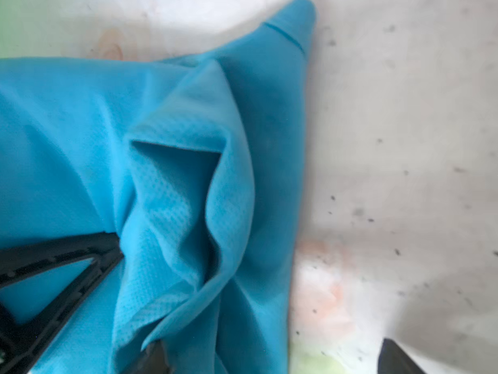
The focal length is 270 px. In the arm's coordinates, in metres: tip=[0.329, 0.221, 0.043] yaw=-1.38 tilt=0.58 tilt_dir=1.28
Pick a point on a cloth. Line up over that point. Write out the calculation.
Cloth: pixel (59, 145)
Spot straight below the gripper: (302, 309)
Error right in the picture ≈ -0.097 m
Error up in the picture ≈ 0.066 m
Picture right, in the arm's axes = (cos(yaw), sin(yaw)) = (cos(-1.38), sin(-1.38)) = (0.190, -0.982)
Picture up, in the arm's axes = (-sin(yaw), cos(yaw)) = (0.982, 0.190)
Move = error right * picture right + error up * picture up = -0.097 * (0.190, -0.982) + 0.066 * (0.982, 0.190) = (0.046, 0.108) m
Target = tip + move = (0.329, 0.221) + (0.046, 0.108) = (0.375, 0.329) m
Length of the move = sqrt(0.046^2 + 0.108^2) = 0.117 m
Lined up before moving (within 0.02 m)? 0.117 >= 0.02, so no
